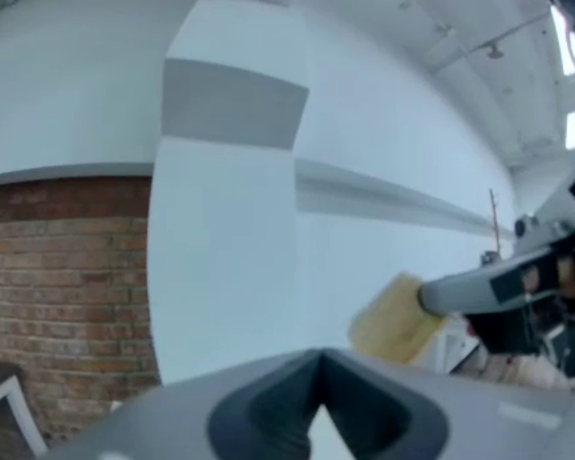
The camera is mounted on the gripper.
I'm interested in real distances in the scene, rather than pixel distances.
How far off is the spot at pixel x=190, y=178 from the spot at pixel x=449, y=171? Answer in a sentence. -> It's about 60.9 in.
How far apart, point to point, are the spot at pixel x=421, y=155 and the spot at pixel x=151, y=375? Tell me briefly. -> Around 64.9 in.
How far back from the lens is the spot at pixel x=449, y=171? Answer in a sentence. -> It's about 44.3 in away.
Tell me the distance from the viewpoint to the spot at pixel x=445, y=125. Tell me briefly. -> Around 49.6 in.
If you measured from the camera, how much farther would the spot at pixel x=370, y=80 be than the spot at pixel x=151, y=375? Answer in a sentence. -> My estimate is 16.2 in.
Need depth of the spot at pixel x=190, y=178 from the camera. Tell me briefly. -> About 20.4 in.
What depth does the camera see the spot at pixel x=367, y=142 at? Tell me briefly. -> Around 32.5 in.
